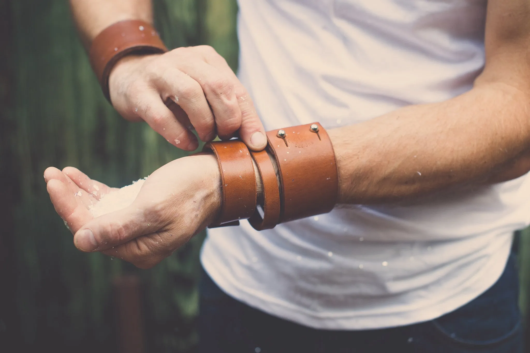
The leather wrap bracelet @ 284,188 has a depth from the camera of 40.4cm.
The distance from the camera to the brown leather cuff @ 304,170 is 40.8cm.
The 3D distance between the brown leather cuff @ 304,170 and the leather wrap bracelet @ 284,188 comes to 2.2cm.
